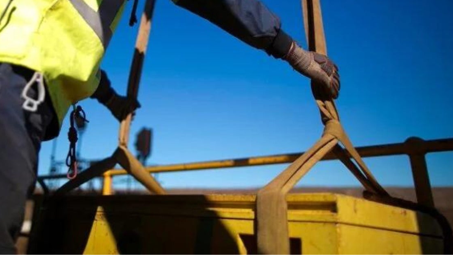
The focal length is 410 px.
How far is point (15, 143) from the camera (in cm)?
108.1
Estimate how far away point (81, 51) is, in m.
1.25
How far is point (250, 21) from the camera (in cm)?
161.1
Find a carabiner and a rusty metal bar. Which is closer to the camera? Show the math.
Carabiner: at (41, 93), depth ≈ 110.4 cm
Rusty metal bar: at (420, 171), depth ≈ 208.9 cm
Compare the depths: 110.4 < 208.9
Closer to the camera: carabiner
